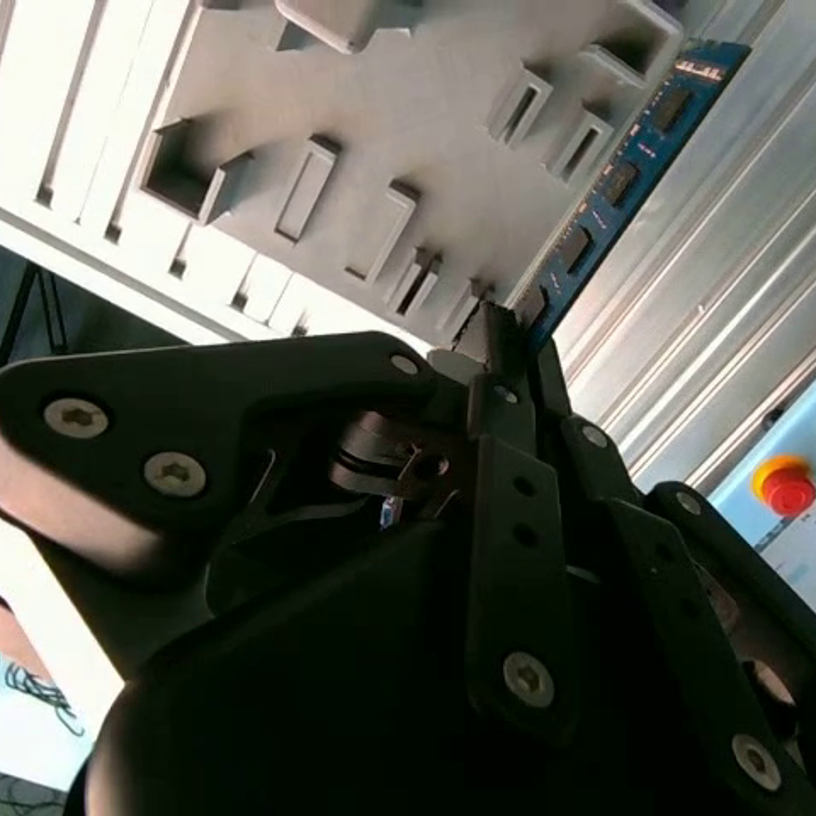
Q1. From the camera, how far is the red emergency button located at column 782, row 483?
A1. About 401 millimetres.

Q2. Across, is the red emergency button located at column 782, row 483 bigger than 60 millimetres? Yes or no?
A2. No.

